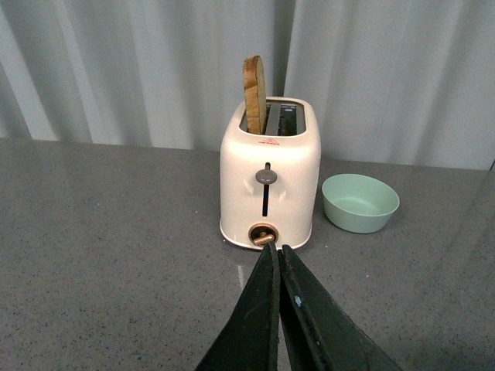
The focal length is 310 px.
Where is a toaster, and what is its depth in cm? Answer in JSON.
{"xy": [268, 169], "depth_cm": 34.7}
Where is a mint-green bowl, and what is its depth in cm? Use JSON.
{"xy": [360, 202], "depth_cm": 54.7}
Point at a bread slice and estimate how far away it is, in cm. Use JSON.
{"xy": [255, 93], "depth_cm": 38.7}
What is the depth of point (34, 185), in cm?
59.0
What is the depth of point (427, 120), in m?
0.628
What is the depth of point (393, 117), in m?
0.633
